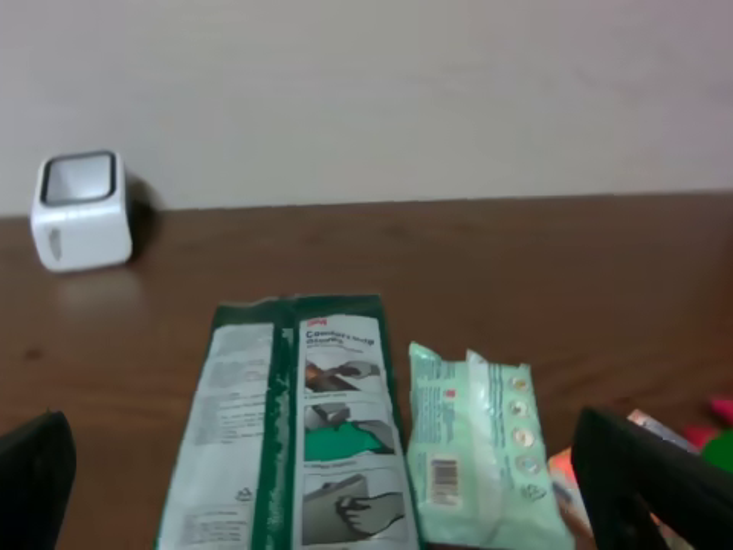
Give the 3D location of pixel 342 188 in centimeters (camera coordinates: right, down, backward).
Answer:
(-3.0, -10.6, -60.9)

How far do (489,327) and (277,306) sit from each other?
17.3cm

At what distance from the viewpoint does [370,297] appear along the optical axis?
1.400ft

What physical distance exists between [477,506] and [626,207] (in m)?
0.487

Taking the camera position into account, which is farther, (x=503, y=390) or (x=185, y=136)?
(x=185, y=136)

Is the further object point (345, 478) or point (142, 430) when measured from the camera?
point (142, 430)

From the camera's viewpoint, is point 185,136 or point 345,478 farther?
point 185,136

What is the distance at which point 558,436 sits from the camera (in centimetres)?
31.9

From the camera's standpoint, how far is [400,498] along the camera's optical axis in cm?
25.0

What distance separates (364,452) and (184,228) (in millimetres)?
380

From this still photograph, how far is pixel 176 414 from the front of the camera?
31.7 cm

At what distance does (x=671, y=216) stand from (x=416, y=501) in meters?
0.508

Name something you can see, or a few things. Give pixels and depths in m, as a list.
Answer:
- long green-and-white package (292, 420): 0.294 m
- pale green wipes pack (474, 445): 0.286 m

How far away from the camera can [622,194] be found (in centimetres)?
65.5

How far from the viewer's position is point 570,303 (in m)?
0.444

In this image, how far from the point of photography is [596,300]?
45.0cm

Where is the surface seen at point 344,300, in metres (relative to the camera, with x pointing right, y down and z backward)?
(-0.019, 0.021, -0.415)

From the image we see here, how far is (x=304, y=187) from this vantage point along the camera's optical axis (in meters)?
0.602
